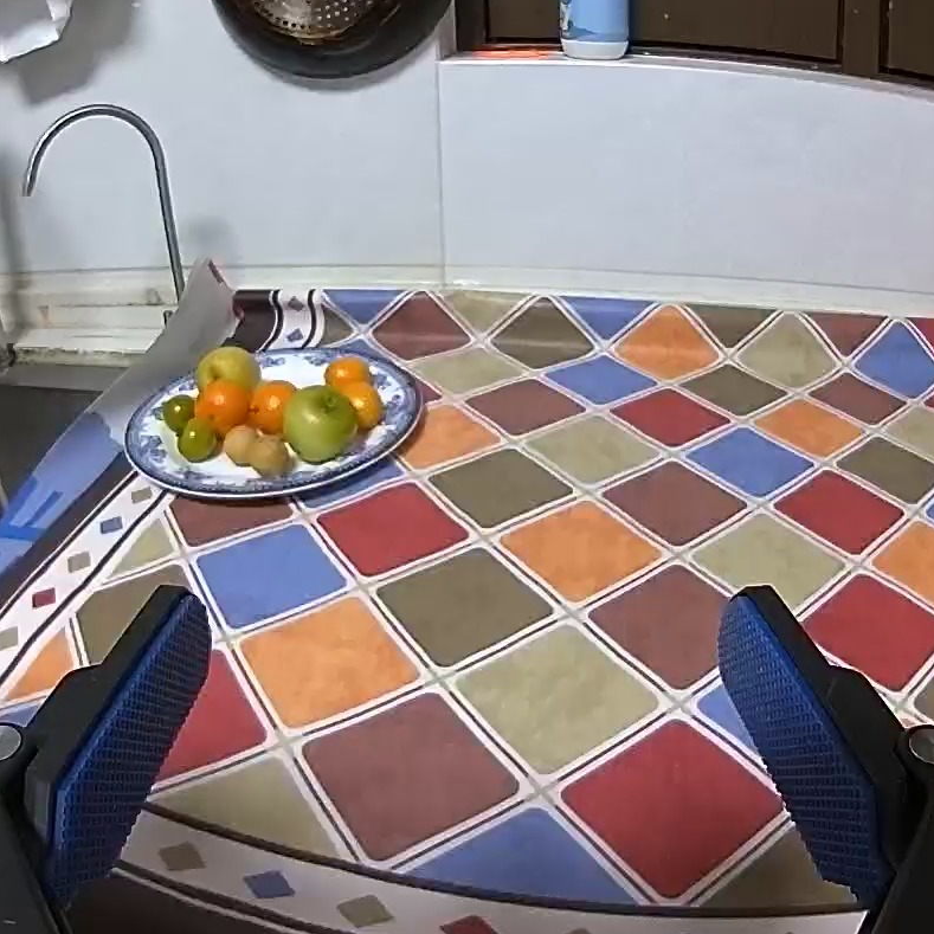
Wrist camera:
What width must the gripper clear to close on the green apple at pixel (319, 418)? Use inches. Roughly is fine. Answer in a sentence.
In reality, the green apple at pixel (319, 418) is 2 inches wide.
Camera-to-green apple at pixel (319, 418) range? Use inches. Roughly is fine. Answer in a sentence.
The estimated depth of the green apple at pixel (319, 418) from the camera is 18 inches.
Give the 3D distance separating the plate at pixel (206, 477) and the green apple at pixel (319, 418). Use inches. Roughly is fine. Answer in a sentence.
distance from the plate at pixel (206, 477) to the green apple at pixel (319, 418) is roughly 3 inches
